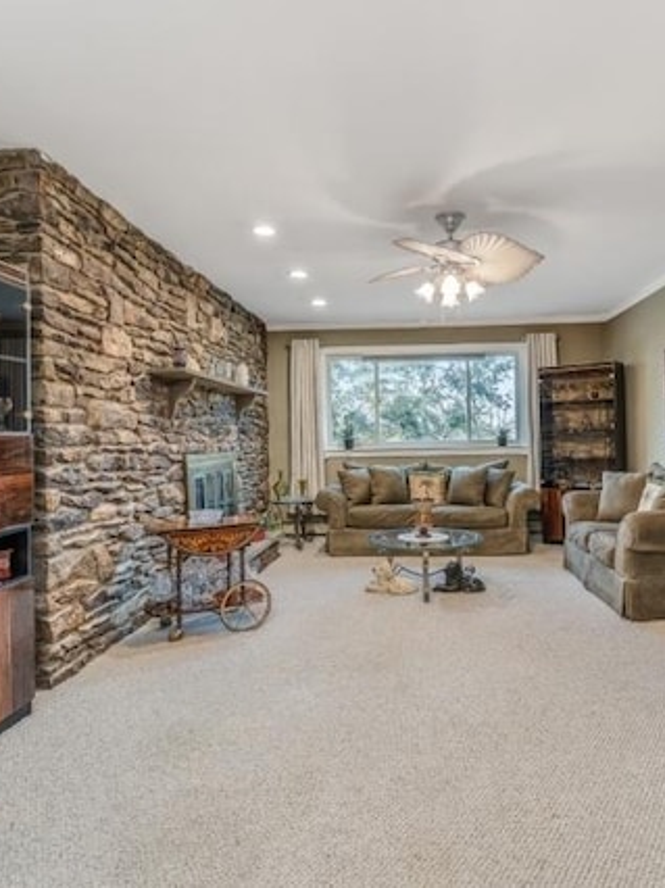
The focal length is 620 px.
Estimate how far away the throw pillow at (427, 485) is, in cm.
484.6
